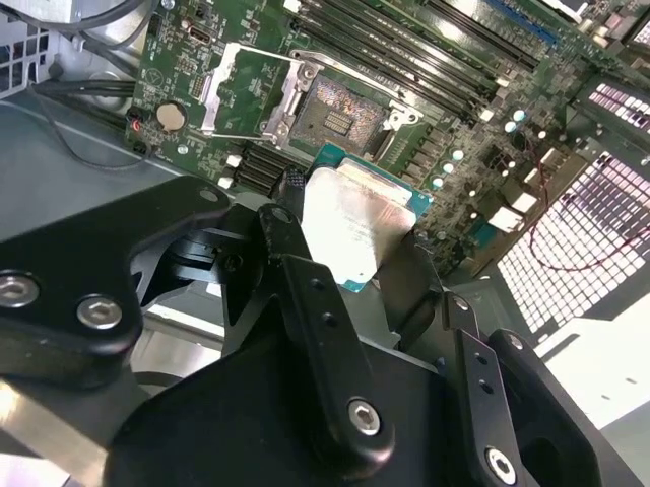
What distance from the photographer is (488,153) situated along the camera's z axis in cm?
31.2

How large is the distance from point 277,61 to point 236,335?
9.10 inches

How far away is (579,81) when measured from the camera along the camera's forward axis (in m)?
0.28

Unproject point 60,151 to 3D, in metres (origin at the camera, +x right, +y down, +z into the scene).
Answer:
(-0.183, -0.063, 0.278)

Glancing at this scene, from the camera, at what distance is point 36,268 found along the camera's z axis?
0.06 metres

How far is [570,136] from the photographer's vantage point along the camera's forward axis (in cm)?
29.5

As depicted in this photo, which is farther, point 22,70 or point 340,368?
point 22,70

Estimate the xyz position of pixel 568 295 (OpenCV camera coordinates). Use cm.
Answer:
(15.6, 3.4, 25.4)

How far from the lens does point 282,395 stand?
68 millimetres

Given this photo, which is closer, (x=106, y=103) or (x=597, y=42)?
(x=597, y=42)

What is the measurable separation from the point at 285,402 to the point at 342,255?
83 millimetres

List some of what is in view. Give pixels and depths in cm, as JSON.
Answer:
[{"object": "cpu cover", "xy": [248, 92], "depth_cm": 29.0}]

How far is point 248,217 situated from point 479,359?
2.69 inches

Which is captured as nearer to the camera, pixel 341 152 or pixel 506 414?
pixel 506 414

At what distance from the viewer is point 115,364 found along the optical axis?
2.31 inches

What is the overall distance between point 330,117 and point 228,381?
25.7 centimetres

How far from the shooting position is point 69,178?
0.26m

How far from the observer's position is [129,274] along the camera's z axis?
0.07m
